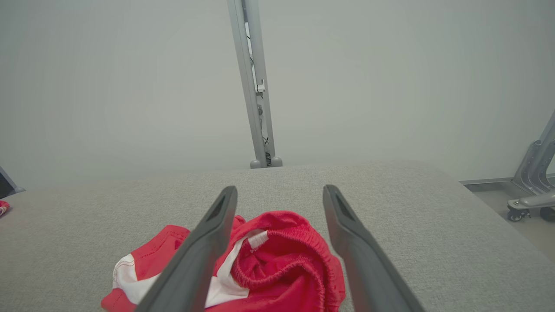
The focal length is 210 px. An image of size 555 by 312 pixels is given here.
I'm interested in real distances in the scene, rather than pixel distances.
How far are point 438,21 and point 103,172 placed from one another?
1.18m

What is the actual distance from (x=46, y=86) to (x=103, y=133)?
0.667ft

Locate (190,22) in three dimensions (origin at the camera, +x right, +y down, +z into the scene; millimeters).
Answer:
(-230, -403, 558)

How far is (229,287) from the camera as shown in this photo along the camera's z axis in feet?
0.59

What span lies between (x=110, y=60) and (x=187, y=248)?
0.78 m

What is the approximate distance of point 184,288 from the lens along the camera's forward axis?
0.193ft

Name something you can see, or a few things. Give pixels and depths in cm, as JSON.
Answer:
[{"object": "gathered waistband", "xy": [299, 255], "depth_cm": 18.5}]

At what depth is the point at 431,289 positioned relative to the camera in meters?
0.21

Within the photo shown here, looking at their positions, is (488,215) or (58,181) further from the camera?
(58,181)

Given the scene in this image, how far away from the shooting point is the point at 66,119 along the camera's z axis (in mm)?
684

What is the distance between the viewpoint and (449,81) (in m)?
0.63

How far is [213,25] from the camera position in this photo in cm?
56.3

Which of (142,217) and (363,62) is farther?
(363,62)

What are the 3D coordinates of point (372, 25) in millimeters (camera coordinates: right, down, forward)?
(254, -396, 560)

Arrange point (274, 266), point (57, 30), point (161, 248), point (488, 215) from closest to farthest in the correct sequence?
point (274, 266) < point (161, 248) < point (488, 215) < point (57, 30)

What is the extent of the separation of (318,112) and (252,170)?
1.146 feet

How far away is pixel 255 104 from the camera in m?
0.68

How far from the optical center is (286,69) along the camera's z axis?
24.59 inches
